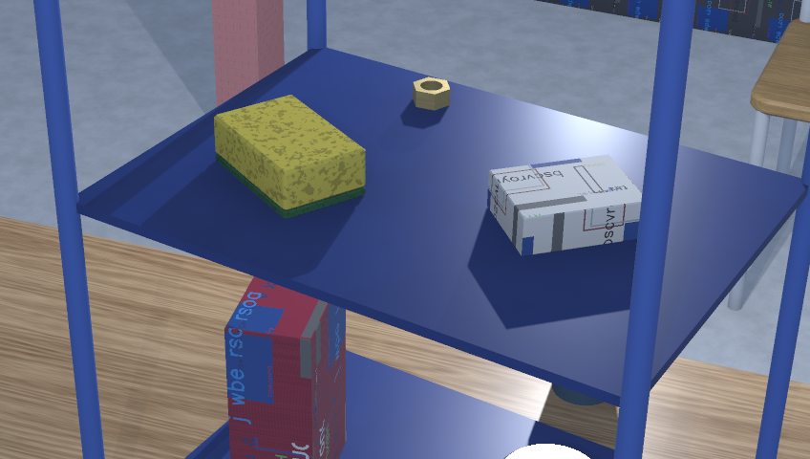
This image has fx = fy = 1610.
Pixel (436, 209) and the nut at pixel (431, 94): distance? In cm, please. approx. 14.8 centimetres
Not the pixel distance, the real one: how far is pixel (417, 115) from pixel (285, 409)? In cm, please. approx. 23.8 centimetres
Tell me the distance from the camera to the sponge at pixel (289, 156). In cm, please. approx. 105.6 centimetres
